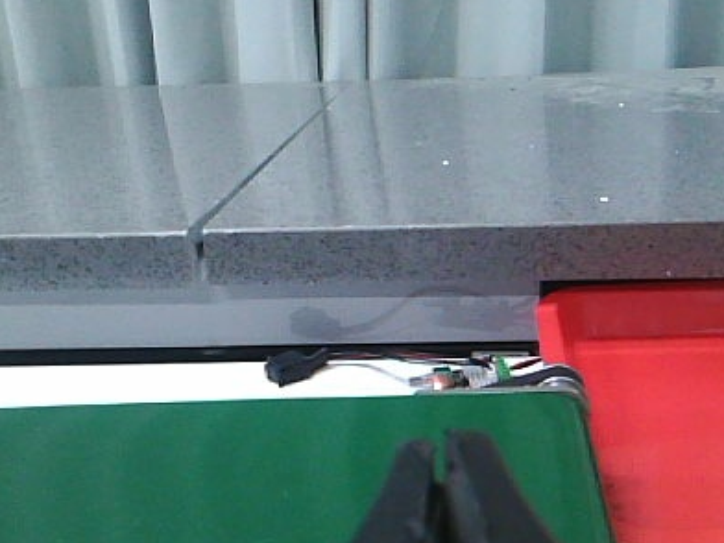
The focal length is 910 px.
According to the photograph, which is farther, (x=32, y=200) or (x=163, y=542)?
(x=32, y=200)

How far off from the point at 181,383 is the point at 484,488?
533 mm

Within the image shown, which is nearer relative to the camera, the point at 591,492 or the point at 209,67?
the point at 591,492

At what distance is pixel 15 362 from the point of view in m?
0.664

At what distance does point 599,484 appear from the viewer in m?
0.345

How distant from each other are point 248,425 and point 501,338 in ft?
0.830

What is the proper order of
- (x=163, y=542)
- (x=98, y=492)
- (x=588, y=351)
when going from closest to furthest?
(x=163, y=542)
(x=98, y=492)
(x=588, y=351)

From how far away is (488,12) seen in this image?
3.764 feet

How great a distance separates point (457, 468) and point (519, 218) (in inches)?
19.03

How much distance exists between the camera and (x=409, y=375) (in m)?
0.588

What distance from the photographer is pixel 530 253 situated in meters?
0.567

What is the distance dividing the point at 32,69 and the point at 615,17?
0.766 metres

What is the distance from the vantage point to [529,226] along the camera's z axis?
560mm

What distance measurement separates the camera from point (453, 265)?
57.8 centimetres

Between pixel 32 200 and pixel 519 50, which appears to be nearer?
pixel 32 200

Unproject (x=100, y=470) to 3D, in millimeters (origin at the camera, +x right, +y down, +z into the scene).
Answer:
(-106, 81, 386)

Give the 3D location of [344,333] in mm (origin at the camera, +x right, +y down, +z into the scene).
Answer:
(-12, 42, 627)

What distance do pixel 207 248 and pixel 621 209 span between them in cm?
26.8

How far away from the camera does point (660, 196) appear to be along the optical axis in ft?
1.954

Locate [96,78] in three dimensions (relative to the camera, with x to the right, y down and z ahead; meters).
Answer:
(-0.355, -0.260, 1.261)

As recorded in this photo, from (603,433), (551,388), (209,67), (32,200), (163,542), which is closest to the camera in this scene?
(163,542)

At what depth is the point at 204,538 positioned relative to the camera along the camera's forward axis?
337 millimetres

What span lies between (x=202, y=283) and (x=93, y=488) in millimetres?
245
